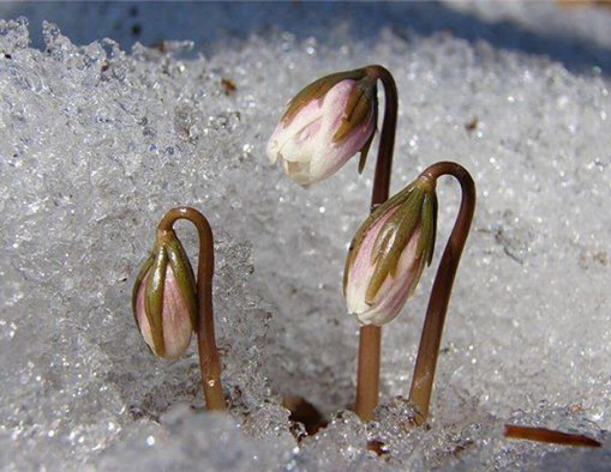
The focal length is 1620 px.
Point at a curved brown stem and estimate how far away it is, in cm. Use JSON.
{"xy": [376, 200], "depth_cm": 19.4}
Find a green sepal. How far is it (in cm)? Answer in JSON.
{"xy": [156, 299], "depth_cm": 17.9}
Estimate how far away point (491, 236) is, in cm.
22.0
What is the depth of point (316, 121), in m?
0.18
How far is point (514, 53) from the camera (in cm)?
26.3
